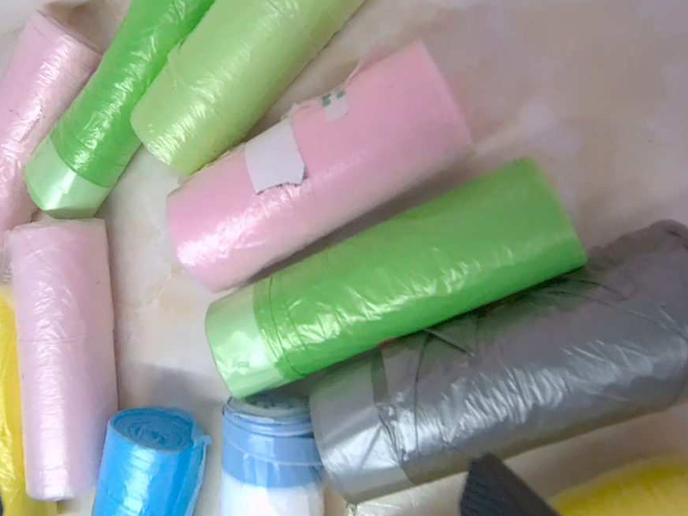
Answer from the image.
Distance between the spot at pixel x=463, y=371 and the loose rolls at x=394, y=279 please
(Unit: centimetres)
3.7 centimeters.

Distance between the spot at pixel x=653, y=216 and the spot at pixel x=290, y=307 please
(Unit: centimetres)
14.1 centimeters.

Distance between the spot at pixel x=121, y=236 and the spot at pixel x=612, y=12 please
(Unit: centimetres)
25.5 centimeters.

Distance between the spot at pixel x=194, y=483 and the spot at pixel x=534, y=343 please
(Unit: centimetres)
16.2 centimeters.

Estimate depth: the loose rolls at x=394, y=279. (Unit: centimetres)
21.5 centimeters.

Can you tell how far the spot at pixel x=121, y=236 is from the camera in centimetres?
29.0 centimeters.

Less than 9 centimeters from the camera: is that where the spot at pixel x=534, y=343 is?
Nope.

